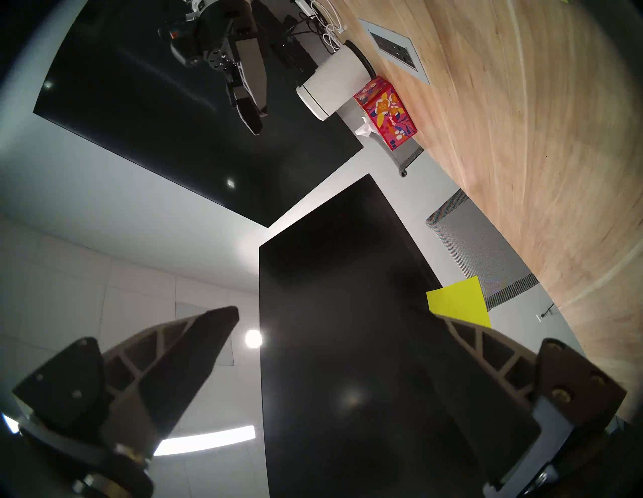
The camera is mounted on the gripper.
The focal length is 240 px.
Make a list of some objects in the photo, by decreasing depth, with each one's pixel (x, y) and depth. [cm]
- black screen: [112, 82]; 88.1 cm
- white cylindrical container: [346, 71]; 81.5 cm
- red tissue box: [379, 99]; 77.3 cm
- white cable: [334, 24]; 75.1 cm
- table power socket panel: [399, 49]; 46.3 cm
- black screen: [351, 409]; 32.2 cm
- yellow sticky note: [464, 300]; 30.9 cm

